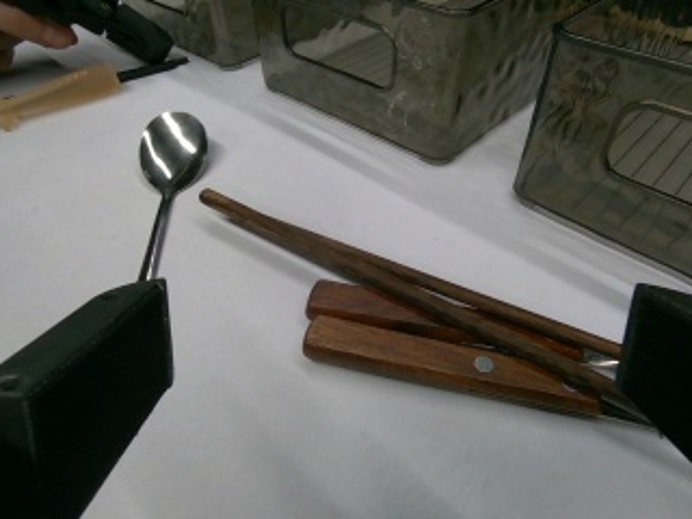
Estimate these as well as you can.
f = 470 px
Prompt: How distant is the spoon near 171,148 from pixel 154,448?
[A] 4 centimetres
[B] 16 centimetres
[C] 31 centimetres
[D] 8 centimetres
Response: B

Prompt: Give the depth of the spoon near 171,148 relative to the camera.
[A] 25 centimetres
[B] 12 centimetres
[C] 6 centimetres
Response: A

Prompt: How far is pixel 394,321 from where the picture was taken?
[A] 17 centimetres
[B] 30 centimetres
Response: A

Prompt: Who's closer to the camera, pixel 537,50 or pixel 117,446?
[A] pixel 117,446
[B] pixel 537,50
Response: A

